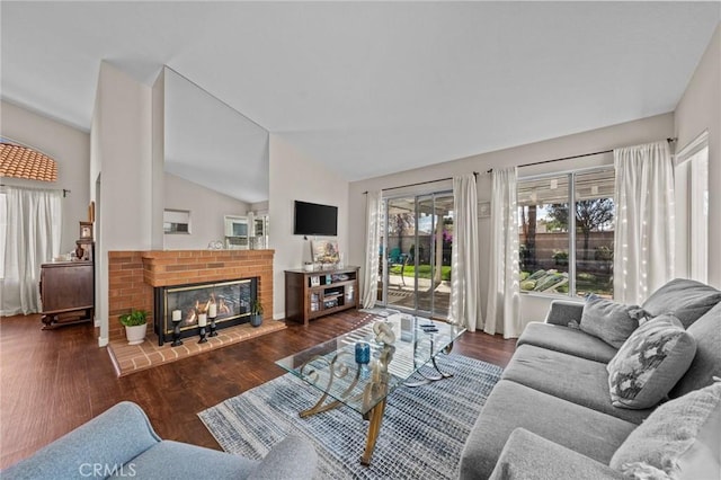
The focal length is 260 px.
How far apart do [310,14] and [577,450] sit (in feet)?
9.40

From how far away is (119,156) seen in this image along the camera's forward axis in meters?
2.92

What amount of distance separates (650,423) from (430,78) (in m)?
2.56

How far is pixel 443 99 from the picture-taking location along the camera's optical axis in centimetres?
264

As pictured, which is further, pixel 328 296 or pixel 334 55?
pixel 328 296

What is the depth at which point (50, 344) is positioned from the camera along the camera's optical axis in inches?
115

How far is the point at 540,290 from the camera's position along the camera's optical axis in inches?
131

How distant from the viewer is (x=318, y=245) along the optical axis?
14.4ft

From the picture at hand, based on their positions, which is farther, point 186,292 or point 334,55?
point 186,292

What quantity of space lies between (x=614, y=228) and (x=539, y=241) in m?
0.72

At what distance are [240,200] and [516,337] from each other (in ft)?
13.1

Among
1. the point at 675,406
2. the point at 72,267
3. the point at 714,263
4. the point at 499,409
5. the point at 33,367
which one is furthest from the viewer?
the point at 72,267

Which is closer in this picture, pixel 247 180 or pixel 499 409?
pixel 499 409

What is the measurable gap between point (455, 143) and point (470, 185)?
62 centimetres

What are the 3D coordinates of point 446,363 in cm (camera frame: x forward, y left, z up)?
(256, -84, -120)

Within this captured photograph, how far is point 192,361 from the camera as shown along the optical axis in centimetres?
259

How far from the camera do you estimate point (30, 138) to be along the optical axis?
4.07m

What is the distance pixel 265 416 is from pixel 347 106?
299 cm

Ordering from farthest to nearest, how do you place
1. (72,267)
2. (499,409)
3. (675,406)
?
1. (72,267)
2. (499,409)
3. (675,406)

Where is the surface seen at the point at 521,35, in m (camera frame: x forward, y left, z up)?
(1.87, -1.14, 1.45)

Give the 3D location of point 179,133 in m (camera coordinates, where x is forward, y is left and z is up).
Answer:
(3.10, 2.12, 1.25)

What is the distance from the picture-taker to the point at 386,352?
2.06 metres

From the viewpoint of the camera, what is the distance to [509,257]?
132 inches
